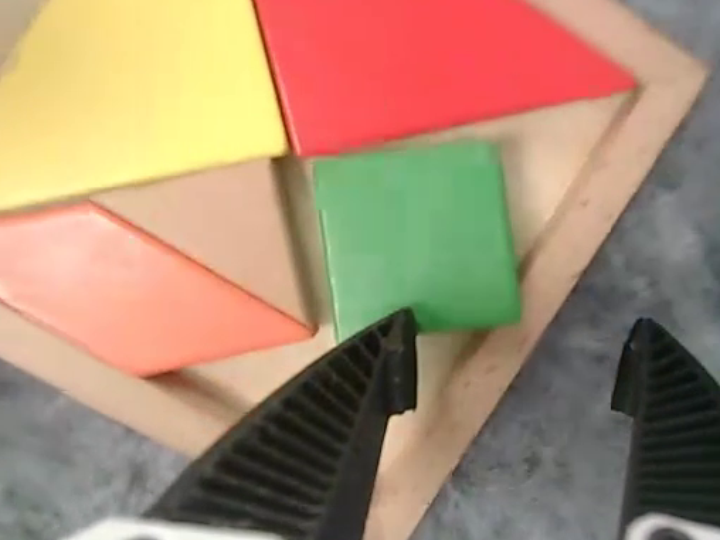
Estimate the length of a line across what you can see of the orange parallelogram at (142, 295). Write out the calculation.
Real size ≈ 2.7 cm
Opposite edges: (104, 362), (172, 245)
Apparent size = √((172 − 104)² + (362 − 245)²) = 135 px
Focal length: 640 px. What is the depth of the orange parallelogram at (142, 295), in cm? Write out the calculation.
Distance = focal length × real size / apparent size = 640 × 2.7 / 135 = 12.8 cm
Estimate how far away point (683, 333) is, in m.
0.148
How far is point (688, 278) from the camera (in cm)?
14.7
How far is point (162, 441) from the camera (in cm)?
13.3
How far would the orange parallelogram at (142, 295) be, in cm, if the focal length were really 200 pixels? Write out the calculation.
Distance = focal length × real size / apparent size = 200 × 2.7 / 135 = 4.0 cm
